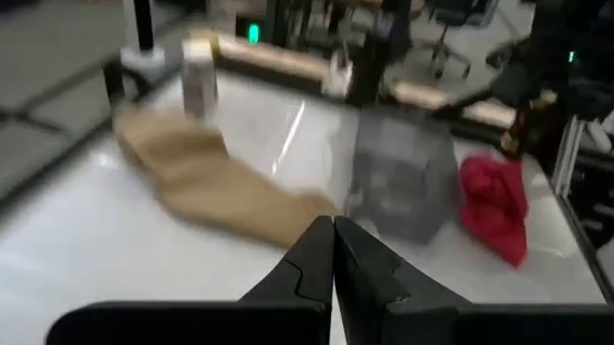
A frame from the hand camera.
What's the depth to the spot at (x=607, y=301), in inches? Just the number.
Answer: 17.5
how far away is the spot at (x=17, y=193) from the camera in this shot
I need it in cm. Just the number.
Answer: 40.2
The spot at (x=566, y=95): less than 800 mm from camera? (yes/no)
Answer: yes
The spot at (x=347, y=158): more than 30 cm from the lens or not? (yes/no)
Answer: yes
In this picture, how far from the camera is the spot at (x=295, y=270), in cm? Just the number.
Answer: 6.9
